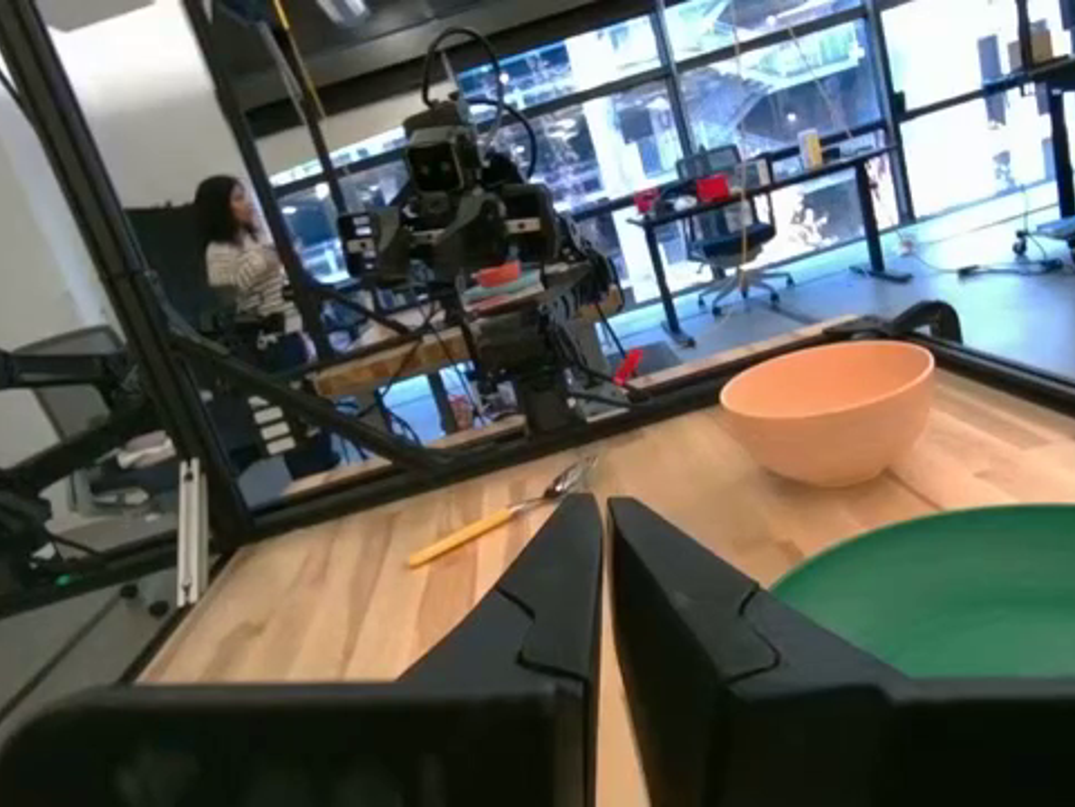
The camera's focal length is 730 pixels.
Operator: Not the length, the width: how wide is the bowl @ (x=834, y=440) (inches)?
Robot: 5.2 in
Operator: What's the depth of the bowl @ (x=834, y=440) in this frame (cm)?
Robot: 48.5 cm
